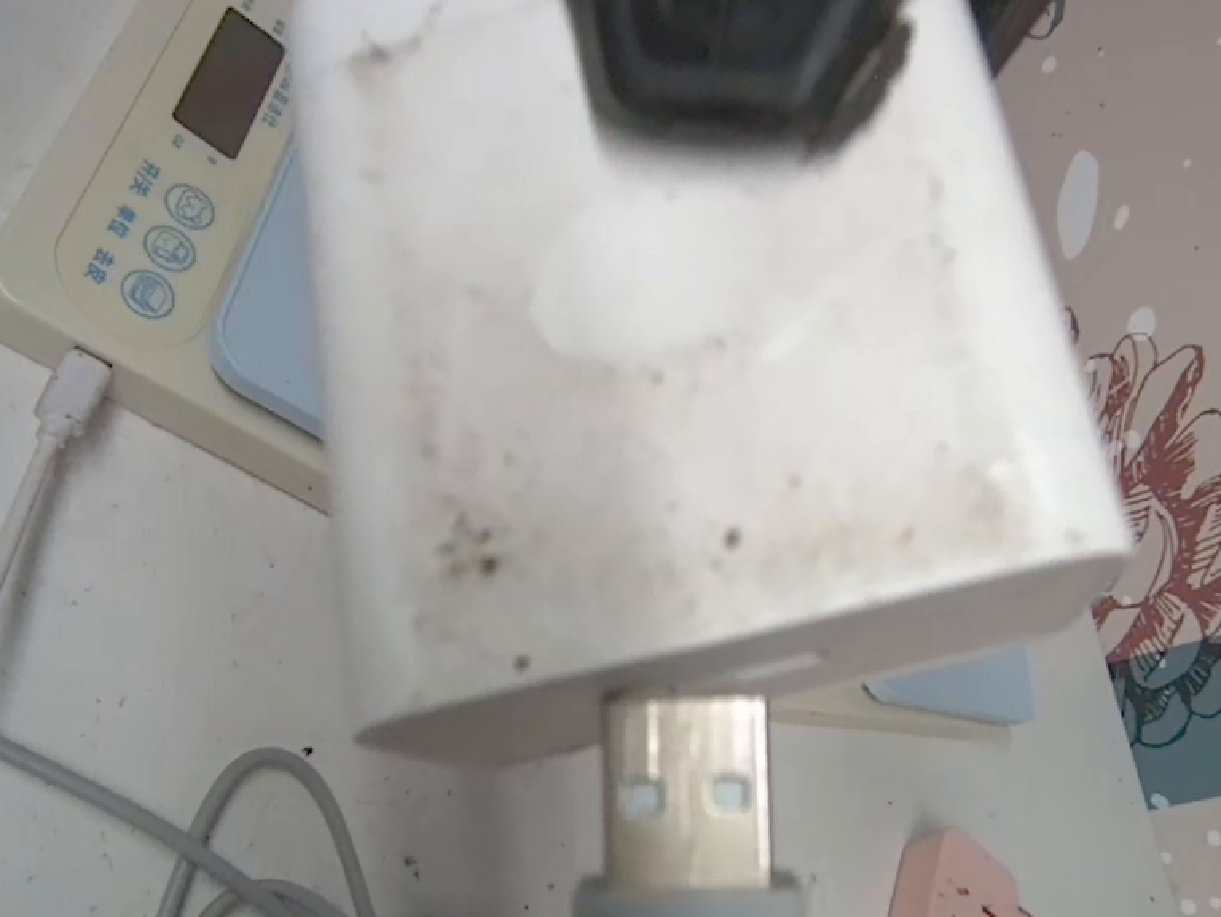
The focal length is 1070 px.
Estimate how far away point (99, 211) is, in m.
0.269
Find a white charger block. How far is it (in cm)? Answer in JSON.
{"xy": [713, 450], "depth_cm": 7.2}
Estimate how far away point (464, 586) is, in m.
0.073
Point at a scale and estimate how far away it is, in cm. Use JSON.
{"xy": [150, 263], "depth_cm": 27.4}
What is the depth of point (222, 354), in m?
0.267
